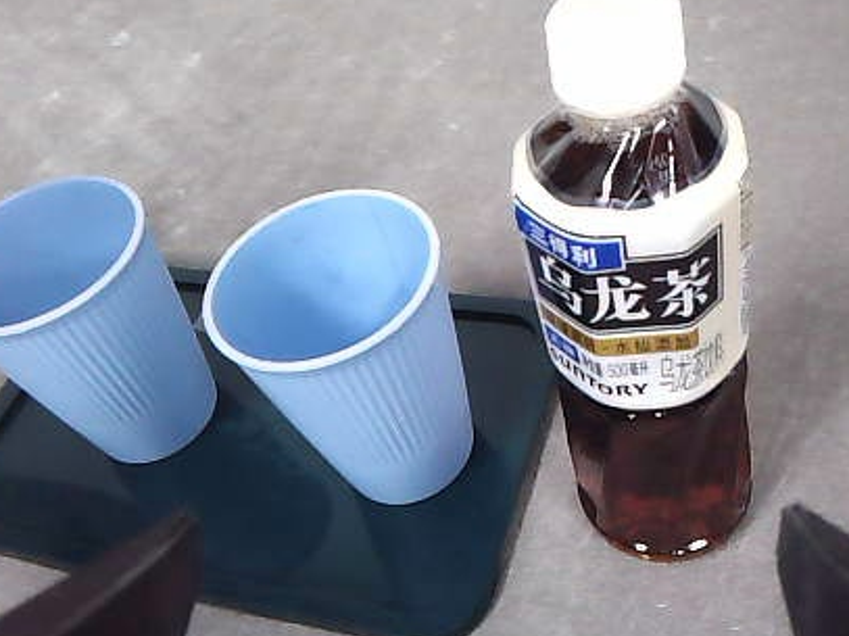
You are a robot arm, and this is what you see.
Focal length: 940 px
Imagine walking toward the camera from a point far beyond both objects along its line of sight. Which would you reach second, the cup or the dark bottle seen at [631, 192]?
the dark bottle

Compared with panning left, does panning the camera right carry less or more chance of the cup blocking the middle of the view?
less

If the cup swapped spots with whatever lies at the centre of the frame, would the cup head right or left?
right

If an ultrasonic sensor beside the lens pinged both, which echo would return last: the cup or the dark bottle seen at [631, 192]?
the cup

